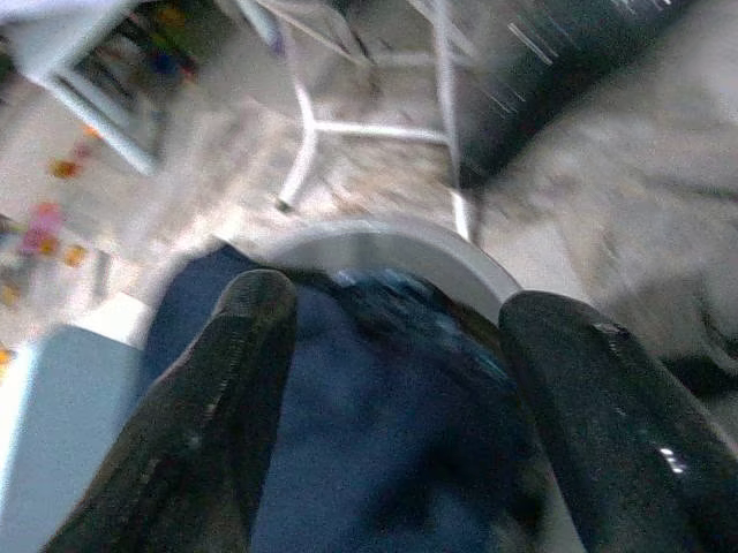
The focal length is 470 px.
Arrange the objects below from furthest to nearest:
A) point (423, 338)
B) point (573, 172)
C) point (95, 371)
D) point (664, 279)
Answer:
1. point (573, 172)
2. point (664, 279)
3. point (95, 371)
4. point (423, 338)

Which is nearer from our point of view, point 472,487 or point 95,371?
point 472,487

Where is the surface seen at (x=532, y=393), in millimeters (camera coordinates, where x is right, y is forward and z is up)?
(28, 81, -20)

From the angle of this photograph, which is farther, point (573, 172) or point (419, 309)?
point (573, 172)

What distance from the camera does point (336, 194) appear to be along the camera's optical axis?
1.24 meters

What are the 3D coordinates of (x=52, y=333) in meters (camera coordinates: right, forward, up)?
(-0.287, 0.415, -0.050)

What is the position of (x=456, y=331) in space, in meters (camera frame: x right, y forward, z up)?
(0.061, 0.337, -0.039)

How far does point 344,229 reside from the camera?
1.214ft

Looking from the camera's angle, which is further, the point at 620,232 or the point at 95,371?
the point at 620,232

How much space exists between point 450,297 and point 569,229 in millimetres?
634

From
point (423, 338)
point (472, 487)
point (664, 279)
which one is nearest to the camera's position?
point (472, 487)

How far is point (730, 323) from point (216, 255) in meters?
0.43

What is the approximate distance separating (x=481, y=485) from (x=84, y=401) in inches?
14.43

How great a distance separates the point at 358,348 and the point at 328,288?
152 mm

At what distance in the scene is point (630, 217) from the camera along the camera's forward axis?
87.0cm

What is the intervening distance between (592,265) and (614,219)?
0.11 meters

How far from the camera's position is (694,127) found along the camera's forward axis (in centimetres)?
89.7

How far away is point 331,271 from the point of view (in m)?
0.41

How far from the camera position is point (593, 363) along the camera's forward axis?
68 millimetres

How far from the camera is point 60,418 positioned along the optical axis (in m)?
0.39

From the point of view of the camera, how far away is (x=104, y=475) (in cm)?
5.6

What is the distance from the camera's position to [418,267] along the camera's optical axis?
0.38 m

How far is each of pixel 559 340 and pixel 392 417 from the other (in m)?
0.15
